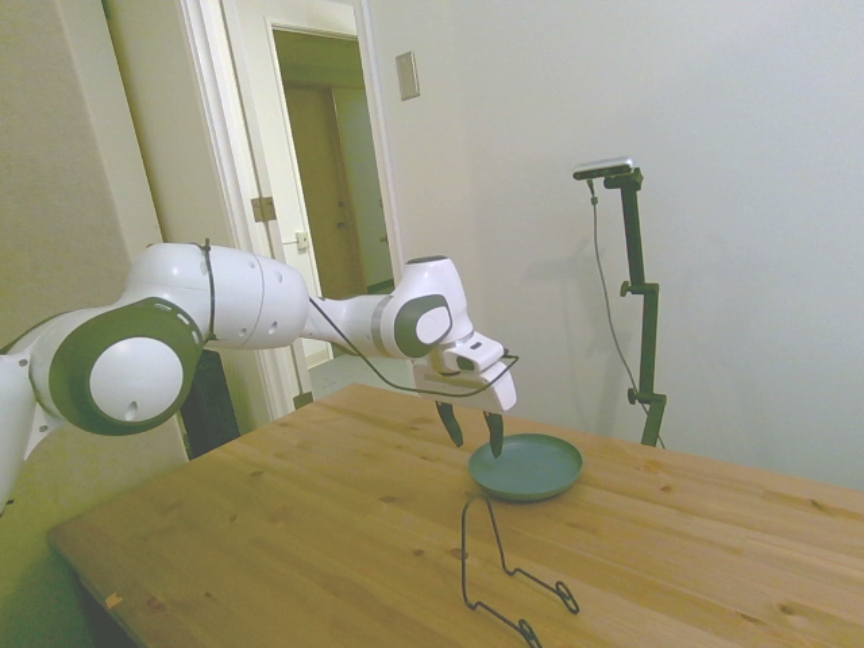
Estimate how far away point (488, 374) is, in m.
0.80
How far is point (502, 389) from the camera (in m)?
0.81
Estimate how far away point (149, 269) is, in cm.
49.7
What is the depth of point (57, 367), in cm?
40.8
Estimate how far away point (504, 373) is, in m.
0.81
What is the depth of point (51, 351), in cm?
42.8
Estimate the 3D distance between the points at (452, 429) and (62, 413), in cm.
62.6
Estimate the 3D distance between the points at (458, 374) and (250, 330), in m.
0.38
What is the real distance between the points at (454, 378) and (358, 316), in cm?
19.6
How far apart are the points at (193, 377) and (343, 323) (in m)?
0.34
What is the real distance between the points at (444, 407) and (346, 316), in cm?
25.3
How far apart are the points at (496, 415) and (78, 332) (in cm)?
59.8
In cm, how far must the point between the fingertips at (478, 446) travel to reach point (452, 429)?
5.3
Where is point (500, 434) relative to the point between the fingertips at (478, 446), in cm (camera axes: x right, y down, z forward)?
3.2, -3.1, -4.6
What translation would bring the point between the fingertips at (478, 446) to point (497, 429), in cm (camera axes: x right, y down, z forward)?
2.6, -3.9, -5.5
